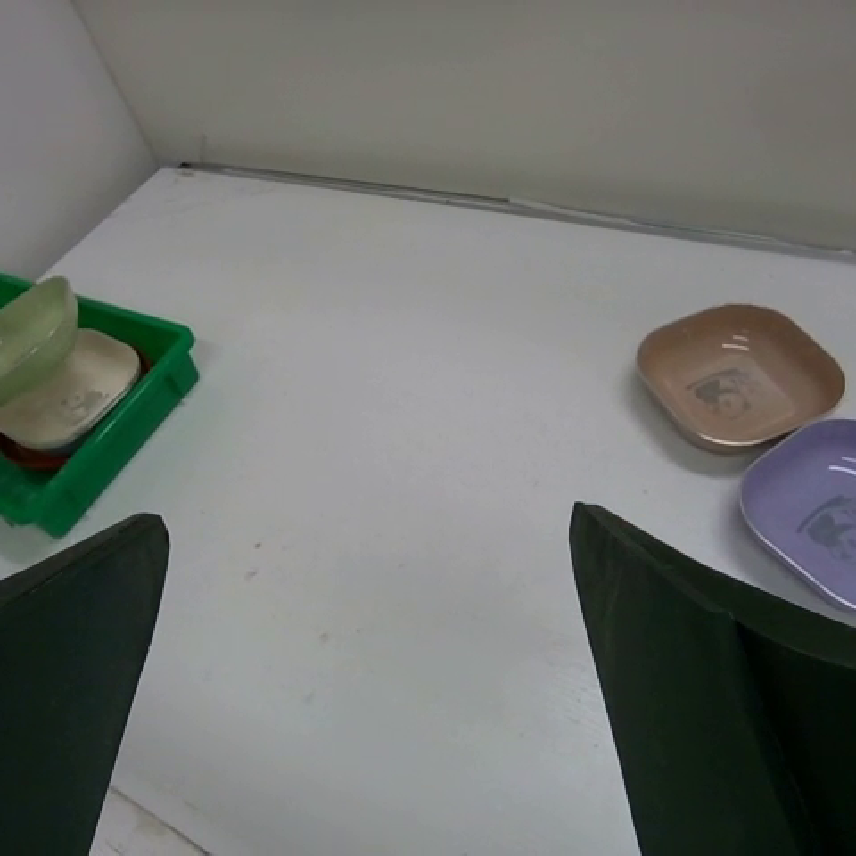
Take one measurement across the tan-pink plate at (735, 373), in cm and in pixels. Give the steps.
Physical span: about 13.9 cm
Edge pixels: (665, 410), (810, 337)
Span in the image = sqrt((810 - 665)^2 + (410 - 337)^2) = 162 px
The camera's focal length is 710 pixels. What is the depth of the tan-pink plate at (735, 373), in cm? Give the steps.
Distance = focal length * physical span / span in the image = 710 * 13.9 / 162 = 60.9 cm
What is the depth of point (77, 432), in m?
0.66
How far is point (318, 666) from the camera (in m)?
0.53
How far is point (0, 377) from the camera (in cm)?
61.5
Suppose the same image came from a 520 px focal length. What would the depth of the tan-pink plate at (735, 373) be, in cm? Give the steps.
Distance = focal length * physical span / span in the image = 520 * 13.9 / 162 = 44.6 cm
